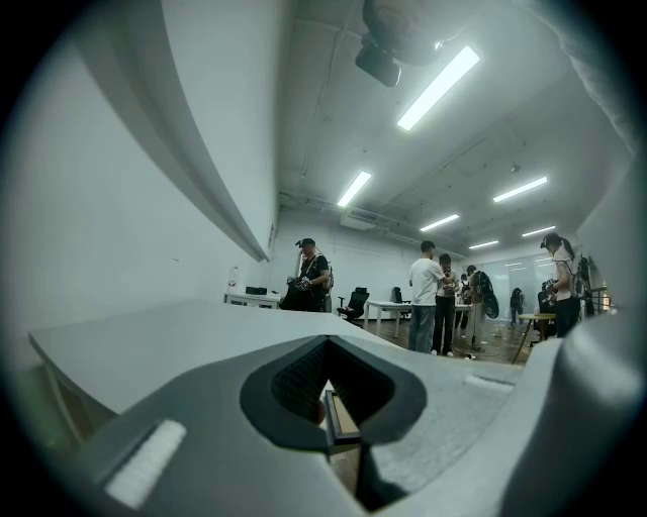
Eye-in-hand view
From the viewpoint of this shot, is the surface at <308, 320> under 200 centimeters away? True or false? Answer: true
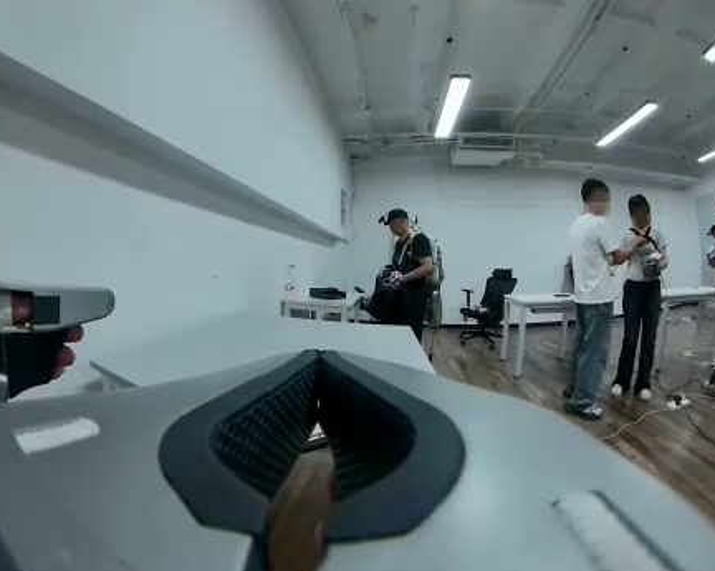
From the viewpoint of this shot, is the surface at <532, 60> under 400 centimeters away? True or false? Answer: true
